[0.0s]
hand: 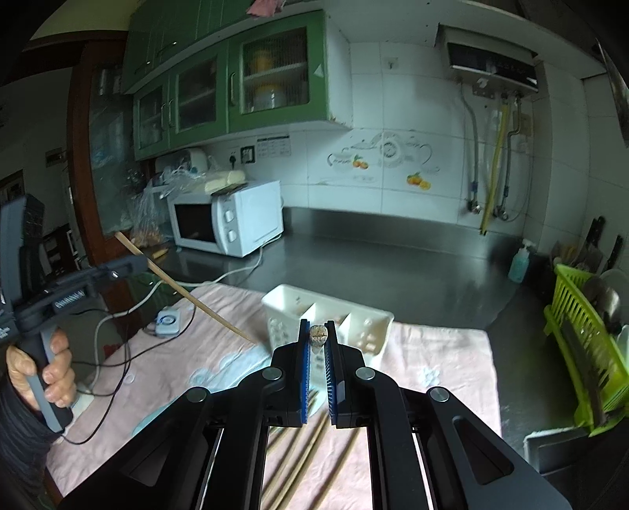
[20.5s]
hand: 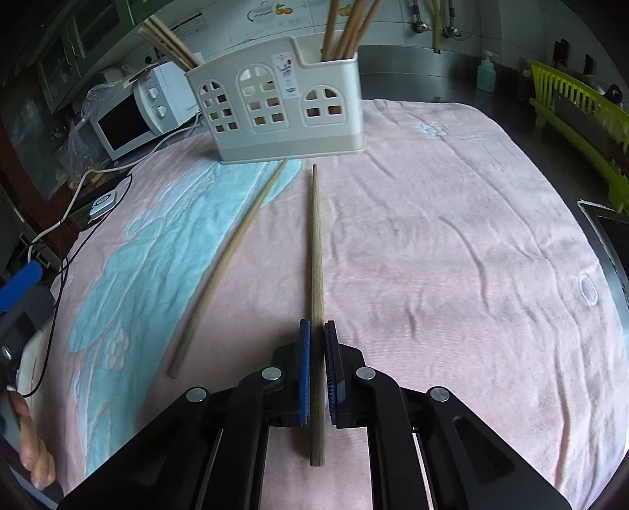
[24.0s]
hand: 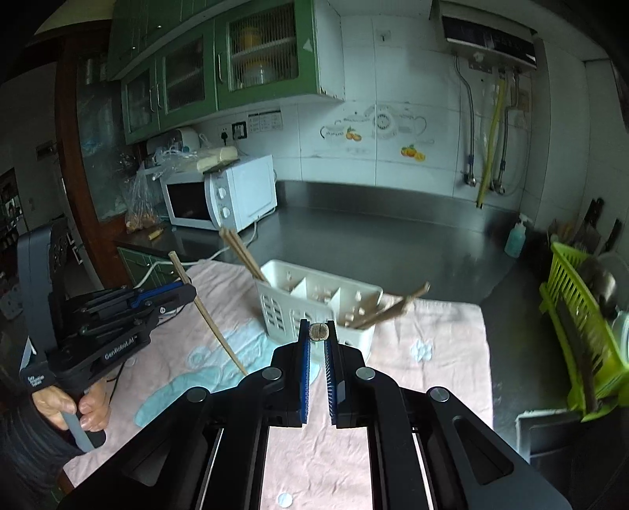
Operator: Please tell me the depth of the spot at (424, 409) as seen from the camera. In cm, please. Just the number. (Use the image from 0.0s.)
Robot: 6.3
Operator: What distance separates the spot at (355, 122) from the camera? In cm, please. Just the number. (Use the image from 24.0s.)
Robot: 82.9
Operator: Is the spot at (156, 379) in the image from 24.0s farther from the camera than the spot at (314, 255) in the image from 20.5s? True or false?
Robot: True
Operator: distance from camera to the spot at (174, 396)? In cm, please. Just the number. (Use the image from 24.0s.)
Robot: 32.8
